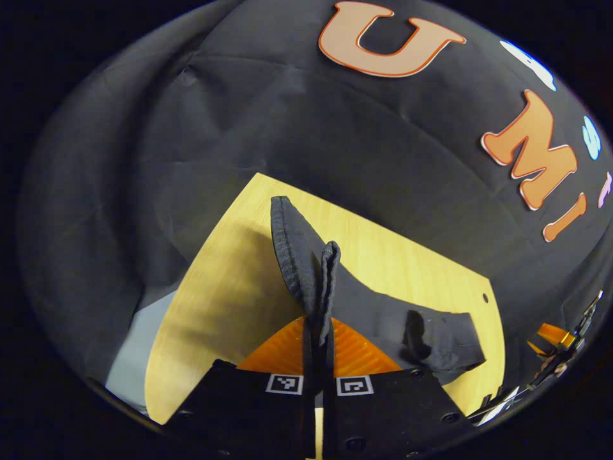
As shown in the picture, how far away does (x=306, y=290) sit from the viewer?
5.53 inches

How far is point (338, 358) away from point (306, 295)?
6.2 centimetres

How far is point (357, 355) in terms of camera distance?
8.2 centimetres

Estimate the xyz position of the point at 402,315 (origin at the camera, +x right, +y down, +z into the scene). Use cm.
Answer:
(13.5, 13.8, 24.4)

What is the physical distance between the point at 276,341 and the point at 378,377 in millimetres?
64

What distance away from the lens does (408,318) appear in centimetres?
24.2

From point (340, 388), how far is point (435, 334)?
0.278 m

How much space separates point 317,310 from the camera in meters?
0.133

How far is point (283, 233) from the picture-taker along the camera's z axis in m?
0.168

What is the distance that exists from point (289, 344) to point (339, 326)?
0.040m

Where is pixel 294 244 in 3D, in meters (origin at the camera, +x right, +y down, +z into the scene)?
(-0.010, 0.013, 0.162)

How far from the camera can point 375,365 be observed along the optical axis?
70 mm

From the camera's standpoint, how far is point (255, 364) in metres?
0.073

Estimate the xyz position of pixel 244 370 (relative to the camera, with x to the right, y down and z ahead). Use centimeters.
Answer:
(-2.8, 6.7, 6.4)

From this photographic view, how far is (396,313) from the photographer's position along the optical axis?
0.243 metres

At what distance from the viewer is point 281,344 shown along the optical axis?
0.320 ft
